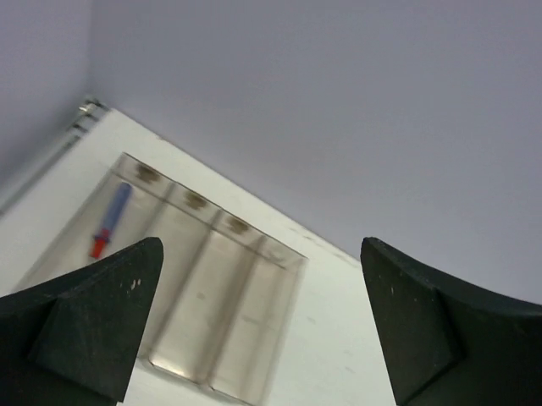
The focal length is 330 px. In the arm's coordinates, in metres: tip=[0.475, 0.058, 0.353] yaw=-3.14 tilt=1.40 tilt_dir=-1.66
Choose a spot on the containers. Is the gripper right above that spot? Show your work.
Containers: at (212, 305)
Spot straight below the gripper: (134, 333)
Offset right in the image: about 0.102 m
Offset up in the image: about 0.047 m
Image right, in the arm's axes = (cos(yaw), sin(yaw)) = (cos(-3.14), sin(-3.14)) = (-1.000, -0.002)
Image up, in the arm's axes = (-sin(yaw), cos(yaw)) = (0.002, -1.000)
Move = offset right * image right + offset up * image up = 0.102 * (-1.000, -0.002) + 0.047 * (0.002, -1.000) = (-0.102, -0.047) m
New position = tip + move = (0.475, 0.058) + (-0.102, -0.047) = (0.373, 0.011) m
Distance to move = sqrt((-0.102)^2 + (-0.047)^2) = 0.112 m
Lined up (within 0.02 m)? 0.112 >= 0.02, so no
